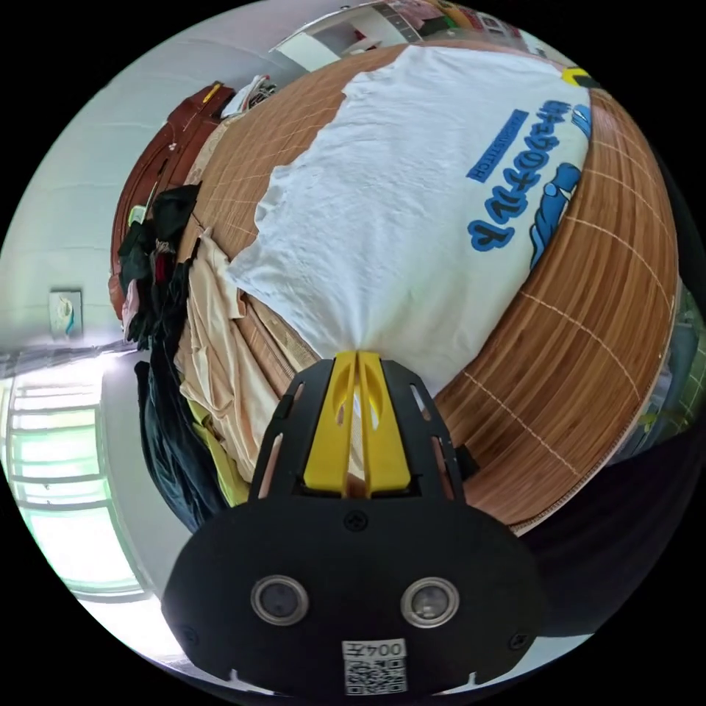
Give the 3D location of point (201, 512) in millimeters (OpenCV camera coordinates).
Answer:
(-534, 519, 471)

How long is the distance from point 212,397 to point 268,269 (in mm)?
340

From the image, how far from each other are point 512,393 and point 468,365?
0.051 metres

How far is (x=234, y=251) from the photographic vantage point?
19.96 inches

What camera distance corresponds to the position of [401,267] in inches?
8.95

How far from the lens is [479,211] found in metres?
0.168

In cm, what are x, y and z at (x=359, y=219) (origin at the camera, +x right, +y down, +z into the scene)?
(0.3, -20.6, 26.2)

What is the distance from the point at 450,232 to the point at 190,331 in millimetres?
698

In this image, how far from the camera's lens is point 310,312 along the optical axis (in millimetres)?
299

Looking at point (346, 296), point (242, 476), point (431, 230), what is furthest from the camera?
point (242, 476)

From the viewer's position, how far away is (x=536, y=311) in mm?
141

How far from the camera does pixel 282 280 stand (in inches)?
13.33

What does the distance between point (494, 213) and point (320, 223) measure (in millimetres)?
269

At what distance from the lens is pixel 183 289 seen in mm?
574

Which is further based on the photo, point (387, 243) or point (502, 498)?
point (387, 243)

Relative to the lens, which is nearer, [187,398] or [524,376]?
[524,376]

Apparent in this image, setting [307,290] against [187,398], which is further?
[187,398]

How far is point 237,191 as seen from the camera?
55.5 centimetres

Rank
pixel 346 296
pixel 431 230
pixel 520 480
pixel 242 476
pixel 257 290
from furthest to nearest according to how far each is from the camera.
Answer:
1. pixel 242 476
2. pixel 257 290
3. pixel 346 296
4. pixel 431 230
5. pixel 520 480

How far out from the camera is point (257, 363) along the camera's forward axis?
0.426 metres

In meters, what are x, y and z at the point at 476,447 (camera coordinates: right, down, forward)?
(0.118, 0.085, 0.174)

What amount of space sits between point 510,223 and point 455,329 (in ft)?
0.425

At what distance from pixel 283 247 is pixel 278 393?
28.7 centimetres
